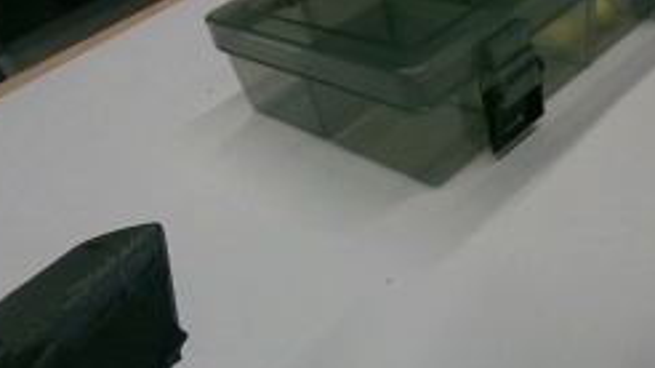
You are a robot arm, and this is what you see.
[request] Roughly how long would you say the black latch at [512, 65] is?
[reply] 4.1 centimeters
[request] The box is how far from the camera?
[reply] 18.5 centimeters
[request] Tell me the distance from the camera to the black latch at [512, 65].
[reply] 19.4 centimeters
